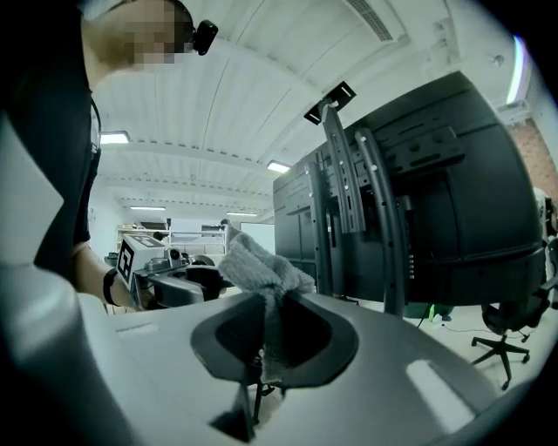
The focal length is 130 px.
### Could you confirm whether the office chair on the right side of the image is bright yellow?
No, the office chair on the right is black.

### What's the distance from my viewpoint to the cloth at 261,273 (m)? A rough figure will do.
0.09

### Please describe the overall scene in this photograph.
The wide-angle view shows an indoor workspace with a white ceiling and several ceiling lights. A grey cloth is bunched up at the gripper in the foreground, with the back of a large dark screen on a mount behind it to the right. A person in dark clothing stands on the left, and an office chair is visible on the right.

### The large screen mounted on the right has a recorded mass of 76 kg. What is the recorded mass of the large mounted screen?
76 kg.

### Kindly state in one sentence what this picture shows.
The picture shows a gripper's view of a bunched grey cloth in a bright indoor workspace, with a person on one side and the back of a large mounted screen on the other.

